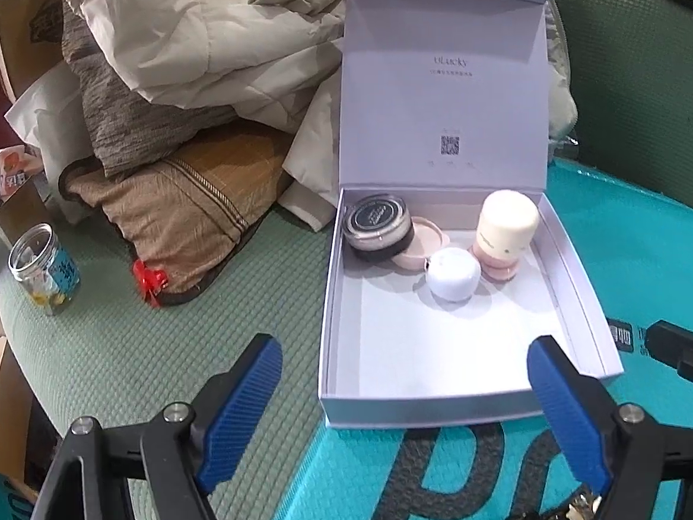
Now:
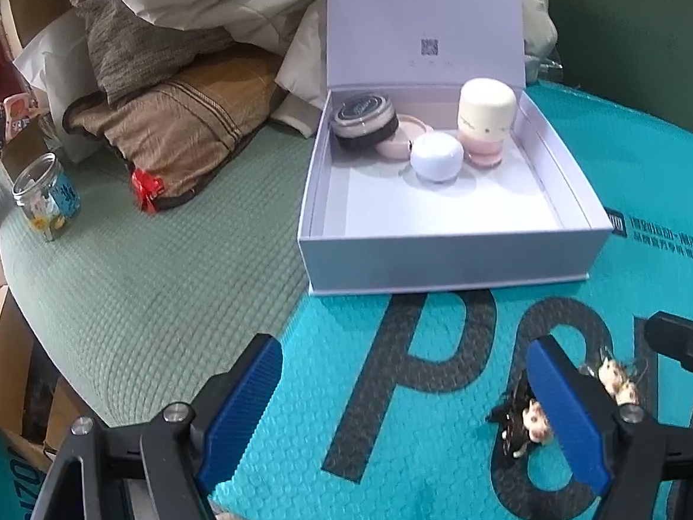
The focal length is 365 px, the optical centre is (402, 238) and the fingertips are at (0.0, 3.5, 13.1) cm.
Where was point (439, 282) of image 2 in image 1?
[452, 419]
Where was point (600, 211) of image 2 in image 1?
[611, 347]
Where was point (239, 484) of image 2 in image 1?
out of view
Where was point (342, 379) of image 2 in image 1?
[360, 510]
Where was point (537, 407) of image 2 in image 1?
out of view
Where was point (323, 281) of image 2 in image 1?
[340, 418]
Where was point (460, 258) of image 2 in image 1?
[474, 400]
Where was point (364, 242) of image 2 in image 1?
[383, 400]
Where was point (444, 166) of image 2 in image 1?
[461, 289]
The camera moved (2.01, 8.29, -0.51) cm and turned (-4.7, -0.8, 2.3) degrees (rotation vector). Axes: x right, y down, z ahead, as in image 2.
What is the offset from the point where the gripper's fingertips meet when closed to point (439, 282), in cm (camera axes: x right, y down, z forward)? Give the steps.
Match in image 1: (452, 419)
Lens distortion: too large to triangulate
Depth ≈ 26.3 cm
Right of the camera = (x − centre x) × depth ÷ focal length = (439 − 402) × 26.3 ÷ 365 = 2.7 cm
Down from the camera = (y − centre y) × depth ÷ focal length = (282 − 238) × 26.3 ÷ 365 = 3.2 cm
Offset = (right, down, depth) − fingertips = (2.7, 3.2, 26.3) − (0.0, 3.5, 13.1) = (2.7, -0.3, 13.2) cm
If I closed now, would that point be between the fingertips? no
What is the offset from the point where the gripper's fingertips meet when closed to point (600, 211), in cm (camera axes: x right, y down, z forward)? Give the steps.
Match in image 1: (611, 347)
Lens distortion: too large to triangulate
Depth ≈ 24.6 cm
Right of the camera ≈ 15.0 cm
Down from the camera ≈ -2.0 cm
Offset = (right, down, depth) − fingertips = (15.0, -2.0, 24.6) − (0.0, 3.5, 13.1) = (15.0, -5.5, 11.5) cm
If I closed now, would that point be between the fingertips? no
